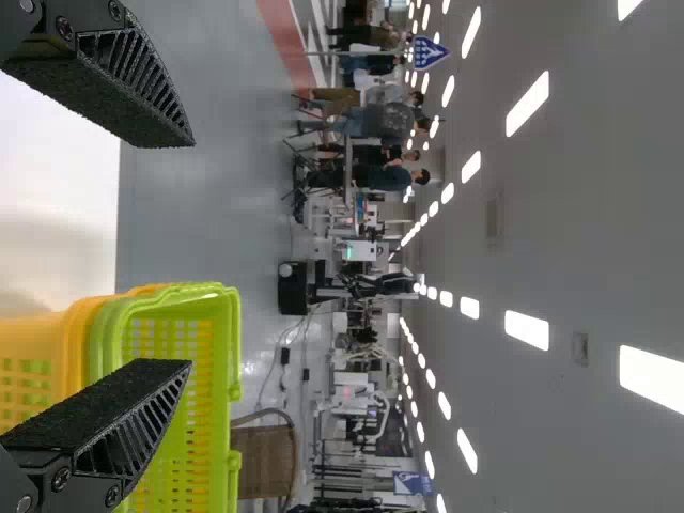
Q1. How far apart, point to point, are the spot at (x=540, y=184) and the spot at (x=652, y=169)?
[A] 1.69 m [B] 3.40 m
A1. [A]

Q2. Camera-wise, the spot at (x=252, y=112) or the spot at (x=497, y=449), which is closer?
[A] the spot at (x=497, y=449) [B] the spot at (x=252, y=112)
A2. [B]

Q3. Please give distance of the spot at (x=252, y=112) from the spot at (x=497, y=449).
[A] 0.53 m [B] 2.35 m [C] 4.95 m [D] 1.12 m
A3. [C]

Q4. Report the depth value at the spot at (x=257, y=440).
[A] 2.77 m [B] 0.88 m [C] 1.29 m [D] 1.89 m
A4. [D]

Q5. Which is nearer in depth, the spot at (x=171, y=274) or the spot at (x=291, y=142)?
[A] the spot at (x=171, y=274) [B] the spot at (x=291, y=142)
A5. [A]

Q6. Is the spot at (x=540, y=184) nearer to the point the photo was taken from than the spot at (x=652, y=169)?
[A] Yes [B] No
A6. [B]

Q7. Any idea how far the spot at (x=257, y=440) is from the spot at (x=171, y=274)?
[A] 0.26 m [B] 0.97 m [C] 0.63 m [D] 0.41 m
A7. [B]

